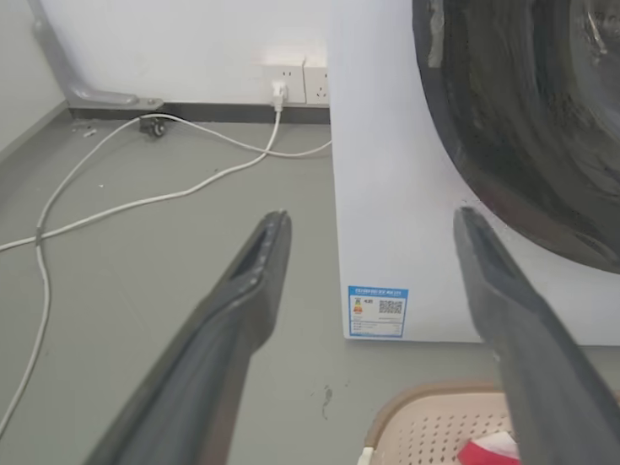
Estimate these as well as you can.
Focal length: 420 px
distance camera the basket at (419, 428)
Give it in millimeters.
411mm.
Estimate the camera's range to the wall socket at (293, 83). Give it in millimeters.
983mm.
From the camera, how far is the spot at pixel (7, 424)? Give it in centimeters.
59.1cm.
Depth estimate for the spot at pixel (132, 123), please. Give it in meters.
1.117m.
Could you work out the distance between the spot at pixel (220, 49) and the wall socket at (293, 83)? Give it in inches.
6.9in.
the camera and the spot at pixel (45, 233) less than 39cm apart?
No.
